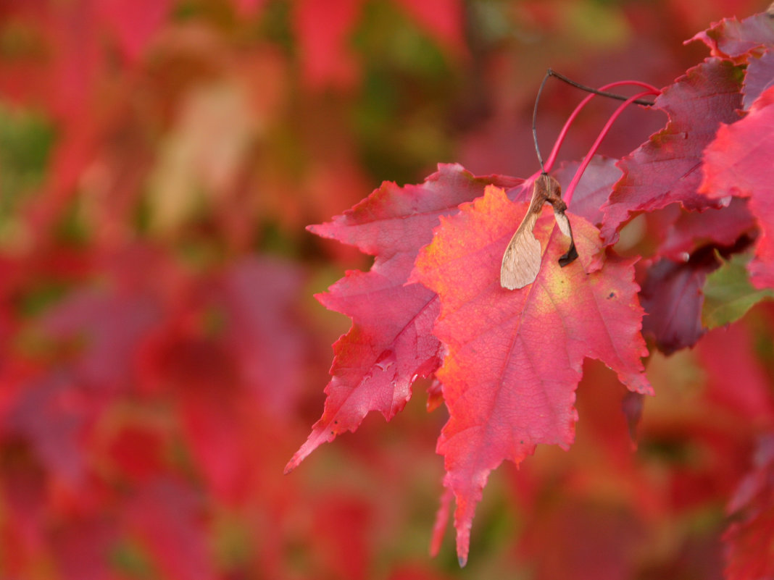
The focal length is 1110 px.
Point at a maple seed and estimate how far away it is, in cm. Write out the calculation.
Position in the image: (526, 240)
Endpoints: (512, 289), (557, 182)
Span in pixels = √((557 - 512)² + (289 - 182)²) = 116 px
Real span ≈ 2.3 cm
Depth = focal length × real span / span in pixels = 1110 × 2.3 / 116 = 22.0 cm
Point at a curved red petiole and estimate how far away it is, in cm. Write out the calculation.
Position in the image: (599, 141)
Endpoints: (564, 202), (646, 90)
Span in pixels = √((646 - 564)² + (202 - 90)²) = 139 px
Real span ≈ 2.9 cm
Depth = focal length × real span / span in pixels = 1110 × 2.9 / 139 = 23.2 cm
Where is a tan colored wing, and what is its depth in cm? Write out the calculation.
Position in the image: (522, 255)
Endpoints: (512, 289), (541, 200)
Span in pixels = √((541 - 512)² + (289 - 200)²) = 94 px
Real span ≈ 1.9 cm
Depth = focal length × real span / span in pixels = 1110 × 1.9 / 94 = 22.4 cm
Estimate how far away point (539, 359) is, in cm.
21.9
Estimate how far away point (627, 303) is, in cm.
21.6
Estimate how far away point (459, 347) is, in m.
0.215
